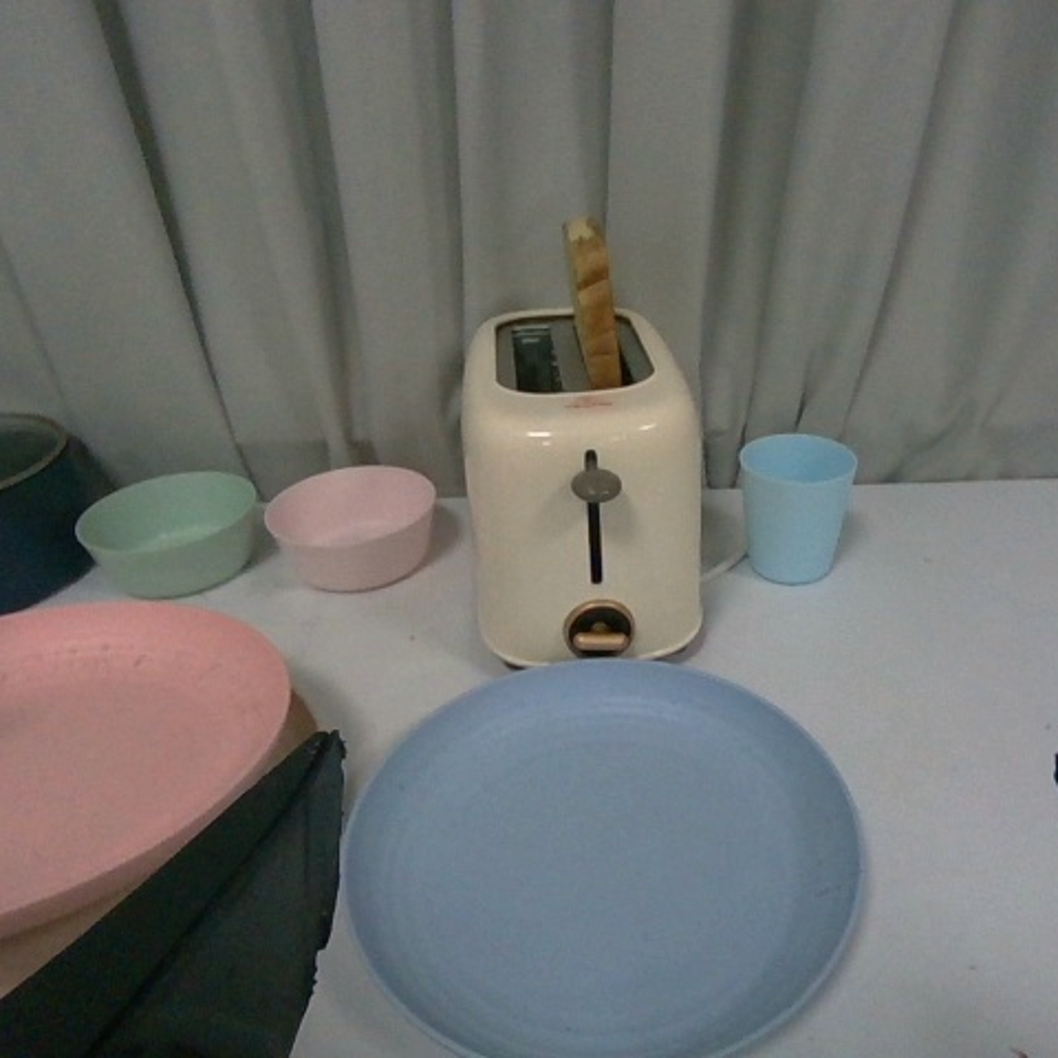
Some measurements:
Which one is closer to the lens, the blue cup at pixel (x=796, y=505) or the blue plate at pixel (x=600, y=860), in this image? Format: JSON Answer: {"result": "blue plate"}
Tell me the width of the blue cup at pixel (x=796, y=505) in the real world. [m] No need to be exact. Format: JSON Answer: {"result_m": 0.07}
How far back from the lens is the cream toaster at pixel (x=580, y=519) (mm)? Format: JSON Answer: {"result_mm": 452}
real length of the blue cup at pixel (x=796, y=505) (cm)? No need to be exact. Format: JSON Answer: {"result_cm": 11}
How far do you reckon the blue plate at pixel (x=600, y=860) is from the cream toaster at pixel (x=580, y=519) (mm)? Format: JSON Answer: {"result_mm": 166}
